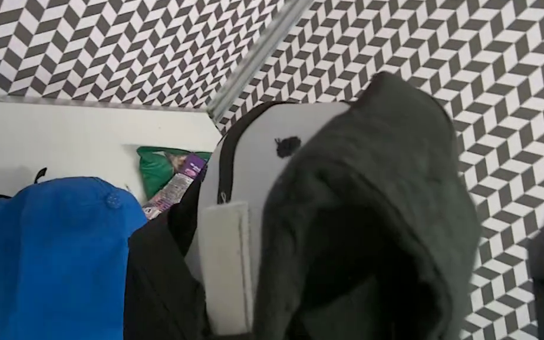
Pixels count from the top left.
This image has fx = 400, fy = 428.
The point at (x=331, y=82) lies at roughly 77.9 cm from the camera.
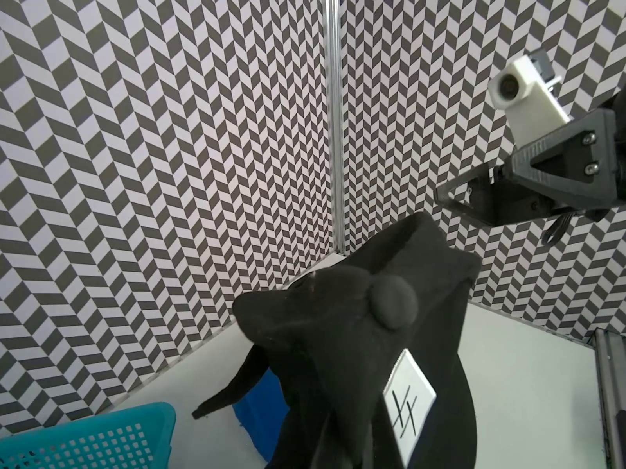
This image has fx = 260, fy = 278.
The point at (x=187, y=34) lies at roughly 45.9 cm from the camera.
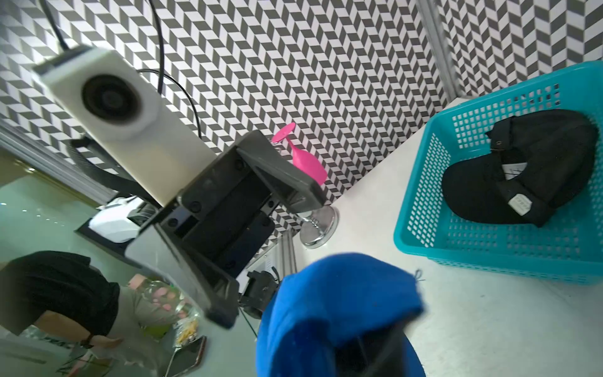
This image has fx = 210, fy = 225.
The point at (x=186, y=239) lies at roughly 13.0 cm from the camera.
